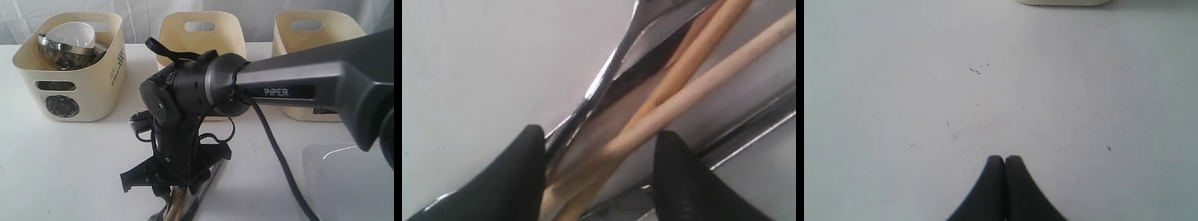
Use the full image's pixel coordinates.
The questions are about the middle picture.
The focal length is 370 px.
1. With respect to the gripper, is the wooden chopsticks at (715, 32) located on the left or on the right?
Right.
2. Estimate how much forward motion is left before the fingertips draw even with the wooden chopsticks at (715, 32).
About 0.01 m.
